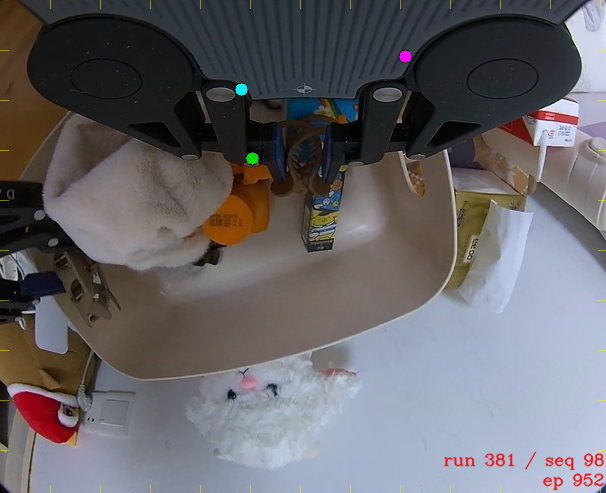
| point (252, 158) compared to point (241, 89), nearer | point (241, 89) |
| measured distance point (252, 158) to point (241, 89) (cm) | 4 |
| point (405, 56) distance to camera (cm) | 4 |
